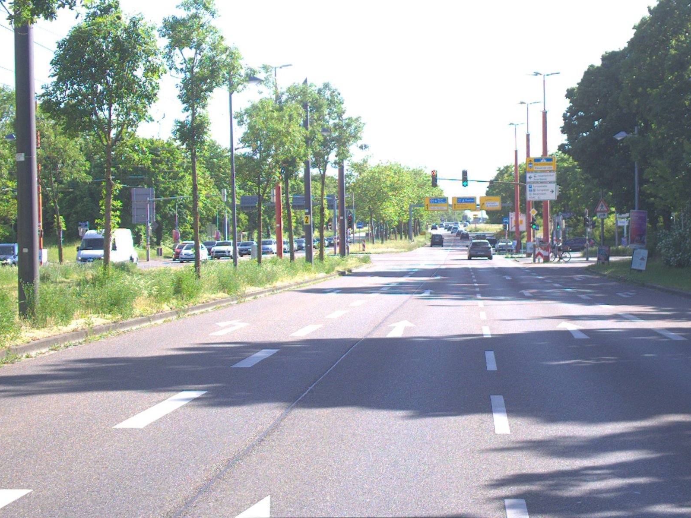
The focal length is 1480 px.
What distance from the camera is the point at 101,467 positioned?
975cm

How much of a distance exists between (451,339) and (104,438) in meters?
11.3

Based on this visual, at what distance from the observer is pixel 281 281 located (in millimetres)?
44181

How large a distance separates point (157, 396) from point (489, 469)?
5.09 m

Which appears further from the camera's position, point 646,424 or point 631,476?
point 646,424

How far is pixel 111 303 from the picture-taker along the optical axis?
2531cm

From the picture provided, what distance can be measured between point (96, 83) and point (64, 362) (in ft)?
35.8

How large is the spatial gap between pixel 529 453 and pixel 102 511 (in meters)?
3.53

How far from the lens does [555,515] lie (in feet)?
26.7

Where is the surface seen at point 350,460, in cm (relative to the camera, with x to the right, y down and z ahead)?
(3, 136, 1006)

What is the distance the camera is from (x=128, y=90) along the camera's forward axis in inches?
1133

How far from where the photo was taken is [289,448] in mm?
10707

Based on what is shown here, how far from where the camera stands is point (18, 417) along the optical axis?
12.3 m

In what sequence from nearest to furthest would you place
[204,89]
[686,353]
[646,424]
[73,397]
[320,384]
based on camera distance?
[646,424]
[73,397]
[320,384]
[686,353]
[204,89]

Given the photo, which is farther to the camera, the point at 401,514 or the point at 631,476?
the point at 631,476

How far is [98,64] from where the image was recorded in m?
28.4

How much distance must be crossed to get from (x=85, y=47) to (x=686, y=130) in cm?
3120

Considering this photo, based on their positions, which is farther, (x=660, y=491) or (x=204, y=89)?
(x=204, y=89)

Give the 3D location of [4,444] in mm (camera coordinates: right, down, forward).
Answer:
(-2477, 1340, 10772)

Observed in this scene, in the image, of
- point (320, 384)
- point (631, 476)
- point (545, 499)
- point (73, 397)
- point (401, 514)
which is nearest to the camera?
point (401, 514)

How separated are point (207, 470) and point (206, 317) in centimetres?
1793

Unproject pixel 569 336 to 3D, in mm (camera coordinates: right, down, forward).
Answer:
(3466, 1196, 22834)

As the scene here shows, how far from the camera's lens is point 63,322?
71.7ft
